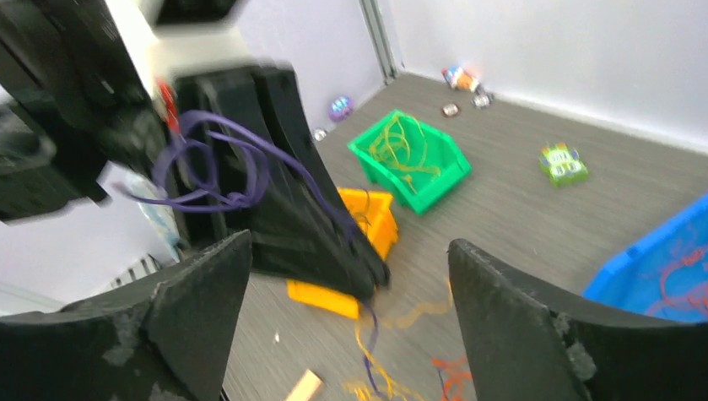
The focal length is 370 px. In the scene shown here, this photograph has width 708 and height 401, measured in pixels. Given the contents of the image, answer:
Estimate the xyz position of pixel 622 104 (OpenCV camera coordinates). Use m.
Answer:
(0.427, -0.153, 0.573)

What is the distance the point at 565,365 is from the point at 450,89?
0.80 m

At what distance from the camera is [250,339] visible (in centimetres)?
56.0

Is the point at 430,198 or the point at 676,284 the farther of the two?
the point at 430,198

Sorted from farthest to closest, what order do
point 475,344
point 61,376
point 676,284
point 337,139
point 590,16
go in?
point 337,139 → point 590,16 → point 676,284 → point 475,344 → point 61,376

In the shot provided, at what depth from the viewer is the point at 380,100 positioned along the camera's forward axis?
86.4cm

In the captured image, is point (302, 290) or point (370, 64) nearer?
point (302, 290)

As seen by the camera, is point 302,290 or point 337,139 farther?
point 337,139

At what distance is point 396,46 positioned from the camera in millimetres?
896

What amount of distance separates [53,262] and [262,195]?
72.9 centimetres

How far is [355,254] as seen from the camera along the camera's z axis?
17.6 centimetres

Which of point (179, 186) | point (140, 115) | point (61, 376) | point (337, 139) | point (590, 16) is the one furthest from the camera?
point (337, 139)

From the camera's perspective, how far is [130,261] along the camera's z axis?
0.76 meters

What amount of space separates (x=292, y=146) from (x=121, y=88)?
0.11 m

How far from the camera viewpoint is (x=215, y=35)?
0.573ft

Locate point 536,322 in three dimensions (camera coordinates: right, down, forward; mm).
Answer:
(38, 26, 76)

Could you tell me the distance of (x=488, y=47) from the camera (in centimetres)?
69.5

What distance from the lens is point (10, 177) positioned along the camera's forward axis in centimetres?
21.5

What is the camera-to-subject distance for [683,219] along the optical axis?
350 mm

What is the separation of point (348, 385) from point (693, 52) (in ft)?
2.02

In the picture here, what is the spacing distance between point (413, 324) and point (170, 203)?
1.292ft

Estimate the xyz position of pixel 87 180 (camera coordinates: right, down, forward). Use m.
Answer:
(-0.172, -0.013, 0.234)

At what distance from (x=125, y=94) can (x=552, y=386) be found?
235 millimetres
